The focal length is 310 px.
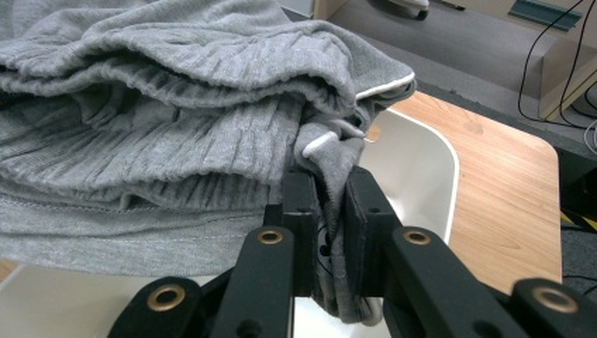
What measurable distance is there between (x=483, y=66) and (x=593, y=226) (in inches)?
34.00

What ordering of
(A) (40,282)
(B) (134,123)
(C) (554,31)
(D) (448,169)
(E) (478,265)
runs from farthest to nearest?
(C) (554,31) > (E) (478,265) > (D) (448,169) > (A) (40,282) > (B) (134,123)

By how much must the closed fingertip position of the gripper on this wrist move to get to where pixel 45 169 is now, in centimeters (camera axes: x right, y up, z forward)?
(-11.5, 0.6, 1.6)

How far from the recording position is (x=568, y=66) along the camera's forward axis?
128.0 cm

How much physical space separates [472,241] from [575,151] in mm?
1349

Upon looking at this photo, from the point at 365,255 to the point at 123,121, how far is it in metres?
0.132

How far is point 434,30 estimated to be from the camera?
5.588ft

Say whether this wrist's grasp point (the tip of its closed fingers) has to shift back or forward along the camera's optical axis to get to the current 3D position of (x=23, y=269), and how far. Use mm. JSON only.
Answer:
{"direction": "forward", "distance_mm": 52}

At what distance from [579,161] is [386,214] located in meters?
1.527

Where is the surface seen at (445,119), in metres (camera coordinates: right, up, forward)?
(0.194, 0.065, 0.399)

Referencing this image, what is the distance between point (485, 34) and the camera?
5.649ft

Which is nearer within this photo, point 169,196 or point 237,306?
point 237,306

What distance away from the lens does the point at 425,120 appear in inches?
15.55

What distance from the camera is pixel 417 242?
0.068 meters

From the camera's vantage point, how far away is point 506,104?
1369 millimetres

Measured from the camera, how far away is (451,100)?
1.354 m

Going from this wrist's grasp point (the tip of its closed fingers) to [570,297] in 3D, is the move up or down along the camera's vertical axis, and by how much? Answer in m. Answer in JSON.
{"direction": "down", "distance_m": 0.017}

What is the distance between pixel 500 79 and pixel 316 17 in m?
0.956

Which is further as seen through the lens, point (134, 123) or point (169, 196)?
point (134, 123)

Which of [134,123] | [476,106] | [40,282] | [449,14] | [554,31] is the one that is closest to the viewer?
[134,123]

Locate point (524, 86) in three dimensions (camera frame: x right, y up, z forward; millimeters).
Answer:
(1094, 396, 1464)

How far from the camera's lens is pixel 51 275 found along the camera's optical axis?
0.183 meters

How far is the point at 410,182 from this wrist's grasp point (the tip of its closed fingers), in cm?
19.8

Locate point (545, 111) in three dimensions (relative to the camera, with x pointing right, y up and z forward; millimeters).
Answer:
(1077, 246, 1318)

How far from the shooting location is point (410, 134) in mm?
260

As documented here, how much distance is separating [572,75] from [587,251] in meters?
0.673

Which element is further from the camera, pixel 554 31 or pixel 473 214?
pixel 554 31
